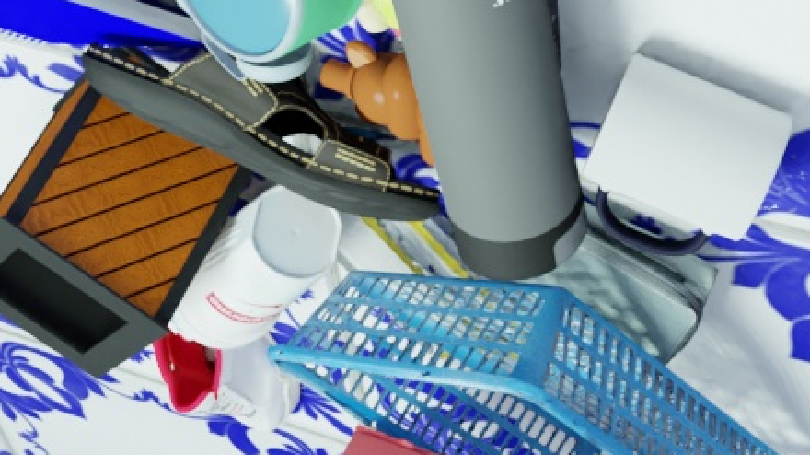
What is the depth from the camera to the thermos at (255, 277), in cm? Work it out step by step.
Opposite edges: (186, 340), (322, 204)
Physical size parallel to the image plane ~ 14.5 cm
Size in pixels = sqrt((322 - 186)**2 + (340 - 204)**2) = 192 px
Focal length ~ 1690 px
Depth = focal length * physical size / size in pixels = 1690 * 14.5 / 192 = 127.6 cm
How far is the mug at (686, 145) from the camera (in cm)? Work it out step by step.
Opposite edges: (604, 116), (770, 188)
Physical size parallel to the image plane ~ 10.6 cm
Size in pixels = sqrt((770 - 604)**2 + (188 - 116)**2) = 181 px
Depth = focal length * physical size / size in pixels = 1690 * 10.6 / 181 = 99.0 cm
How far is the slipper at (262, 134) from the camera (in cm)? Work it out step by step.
Opposite edges: (91, 47), (439, 213)
Physical size parallel to the image plane ~ 26.0 cm
Size in pixels = sqrt((439 - 91)**2 + (213 - 47)**2) = 386 px
Depth = focal length * physical size / size in pixels = 1690 * 26.0 / 386 = 113.8 cm
